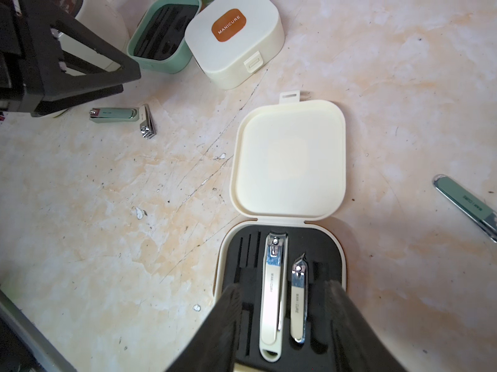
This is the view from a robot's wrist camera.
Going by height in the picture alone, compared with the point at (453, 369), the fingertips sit higher.
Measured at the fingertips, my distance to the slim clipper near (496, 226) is 163 millimetres.
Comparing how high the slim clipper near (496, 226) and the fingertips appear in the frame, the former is higher.
